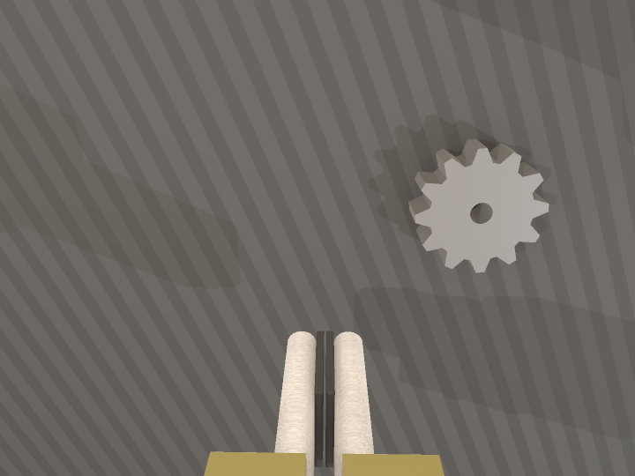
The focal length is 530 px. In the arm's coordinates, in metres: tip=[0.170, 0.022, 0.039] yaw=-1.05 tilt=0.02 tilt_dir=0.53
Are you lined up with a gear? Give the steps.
Gear: at (485, 220)
Going straight down, the gripper lands at: (325, 304)
Offset right in the image: about 0.048 m
Offset up in the image: about 0.036 m
Image right, in the arm's axes = (cos(yaw), sin(yaw)) = (cos(-1.05), sin(-1.05)) = (0.498, -0.867)
Image up, in the arm's axes = (-sin(yaw), cos(yaw)) = (0.867, 0.498)
Move = offset right * image right + offset up * image up = 0.048 * (0.498, -0.867) + 0.036 * (0.867, 0.498) = (0.055, -0.024) m
New position = tip + move = (0.170, 0.022) + (0.055, -0.024) = (0.225, -0.002) m
Distance to move = sqrt(0.055^2 + (-0.024)^2) = 0.060 m
Lined up (within 0.02 m)? 0.060 >= 0.02, so no
